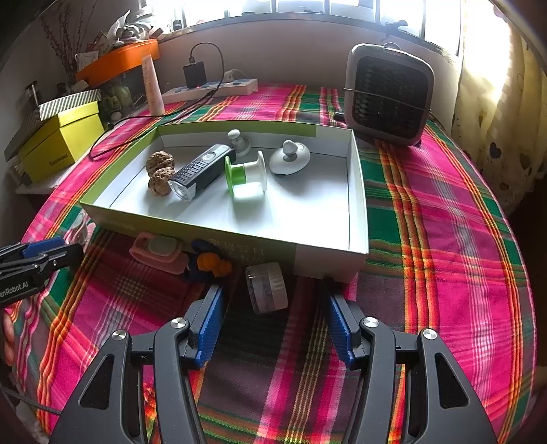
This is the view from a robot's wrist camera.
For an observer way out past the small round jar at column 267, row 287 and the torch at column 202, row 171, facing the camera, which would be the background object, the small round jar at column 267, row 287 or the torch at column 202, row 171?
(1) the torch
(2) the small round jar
2
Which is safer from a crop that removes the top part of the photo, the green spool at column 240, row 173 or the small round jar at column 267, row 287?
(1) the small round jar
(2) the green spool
1
